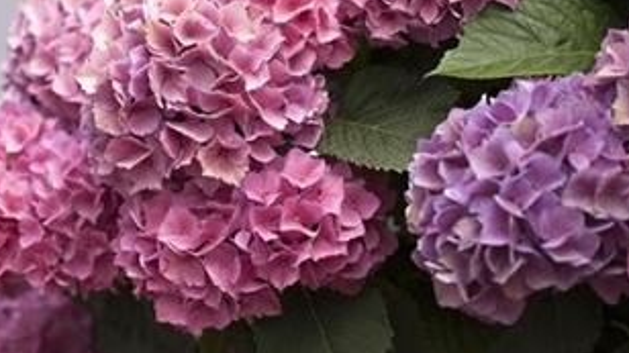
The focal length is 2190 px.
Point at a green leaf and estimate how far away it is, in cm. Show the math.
Pixel: (531, 37)
Opposite edges: (433, 72), (617, 15)
Apparent span = sqrt((617 - 433)^2 + (72 - 15)^2) = 193 px
Real span ≈ 11.4 cm
Distance from the camera = focal length * real span / apparent span = 2190 * 11.4 / 193 = 129.4 cm
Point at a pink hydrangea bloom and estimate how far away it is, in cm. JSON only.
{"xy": [213, 49], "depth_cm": 129.5}
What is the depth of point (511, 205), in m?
1.208
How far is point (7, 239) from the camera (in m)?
1.427
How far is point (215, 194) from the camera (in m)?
1.321
